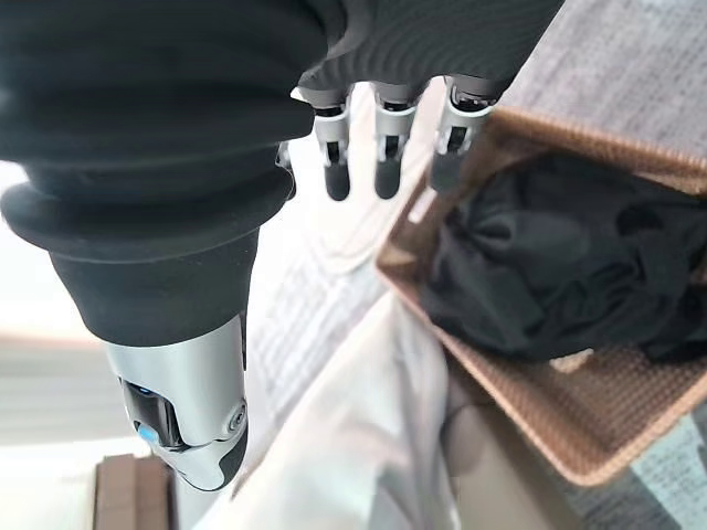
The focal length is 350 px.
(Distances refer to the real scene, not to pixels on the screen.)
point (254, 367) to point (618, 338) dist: 1303 millimetres
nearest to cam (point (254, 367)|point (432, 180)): Point (432, 180)
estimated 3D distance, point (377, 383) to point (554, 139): 381 millimetres
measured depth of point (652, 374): 372 millimetres
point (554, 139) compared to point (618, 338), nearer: Point (618, 338)
